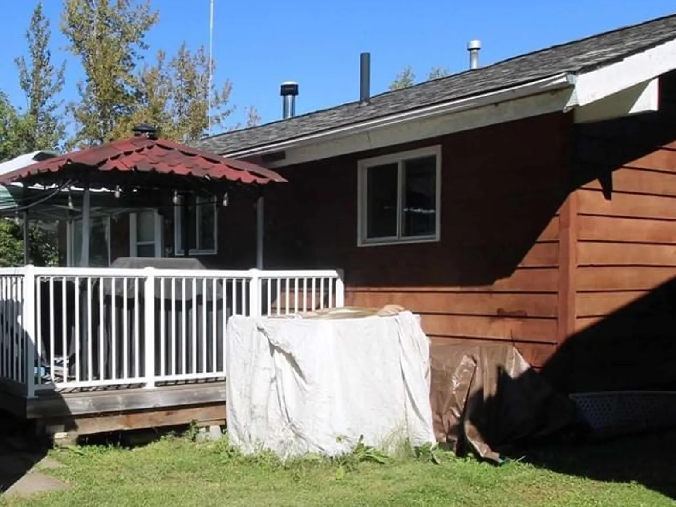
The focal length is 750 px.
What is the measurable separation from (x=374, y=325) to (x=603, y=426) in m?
2.46

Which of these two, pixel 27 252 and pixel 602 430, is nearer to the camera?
pixel 602 430

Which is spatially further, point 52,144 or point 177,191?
point 52,144

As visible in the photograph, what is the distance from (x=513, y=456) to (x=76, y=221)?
8.27m

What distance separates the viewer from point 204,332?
292 inches

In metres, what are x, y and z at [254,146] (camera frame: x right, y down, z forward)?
(-1.08, -1.30, 9.39)

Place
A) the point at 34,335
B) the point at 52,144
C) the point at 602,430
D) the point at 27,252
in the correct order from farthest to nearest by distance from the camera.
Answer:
1. the point at 52,144
2. the point at 27,252
3. the point at 602,430
4. the point at 34,335

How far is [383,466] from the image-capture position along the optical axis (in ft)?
20.1

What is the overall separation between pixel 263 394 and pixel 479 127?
3241 mm

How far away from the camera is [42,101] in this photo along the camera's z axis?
2156 cm

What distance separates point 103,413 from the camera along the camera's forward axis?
649cm

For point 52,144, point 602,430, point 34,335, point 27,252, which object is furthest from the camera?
point 52,144

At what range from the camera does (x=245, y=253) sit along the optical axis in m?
10.4

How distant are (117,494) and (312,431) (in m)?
1.78

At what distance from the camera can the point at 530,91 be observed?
6.89 m

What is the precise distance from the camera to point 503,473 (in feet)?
19.7

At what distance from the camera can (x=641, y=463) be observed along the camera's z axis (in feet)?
21.3

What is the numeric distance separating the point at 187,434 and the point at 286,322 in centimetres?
176

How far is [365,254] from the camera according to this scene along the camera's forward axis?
8.88 metres

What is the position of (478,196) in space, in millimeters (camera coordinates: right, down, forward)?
(1253, -527, 7884)

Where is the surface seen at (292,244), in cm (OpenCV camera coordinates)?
(-64, -10, 976)

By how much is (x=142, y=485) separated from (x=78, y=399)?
1.39 m

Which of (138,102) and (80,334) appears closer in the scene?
(80,334)
